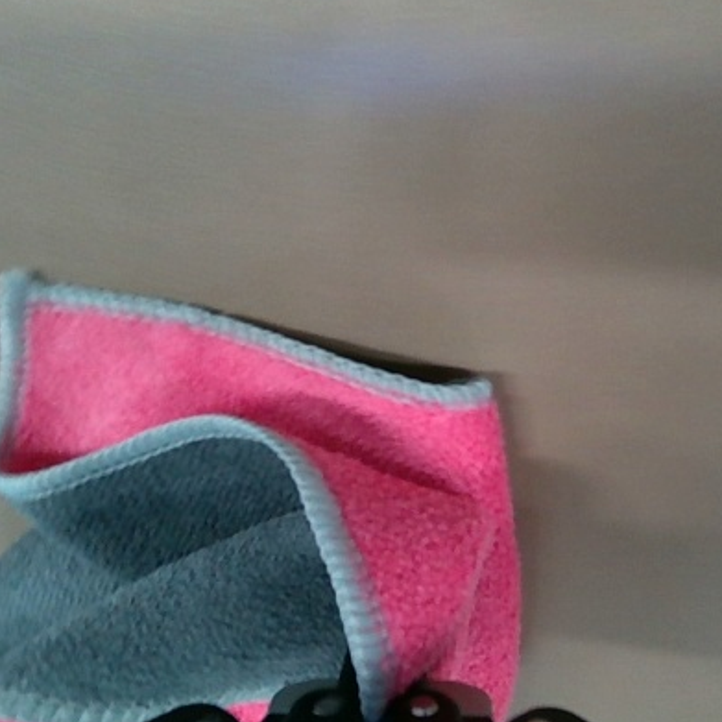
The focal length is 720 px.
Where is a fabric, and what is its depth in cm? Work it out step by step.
Pixel: (257, 505)
Endpoints: (33, 528), (518, 627)
Apparent size = √((518 − 33)² + (627 − 528)²) = 495 px
Actual size ≈ 12.9 cm
Depth = focal length × actual size ÷ apparent size = 720 × 12.9 ÷ 495 = 18.8 cm
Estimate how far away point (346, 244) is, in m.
0.15
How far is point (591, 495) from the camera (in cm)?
16.5
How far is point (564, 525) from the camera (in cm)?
17.0
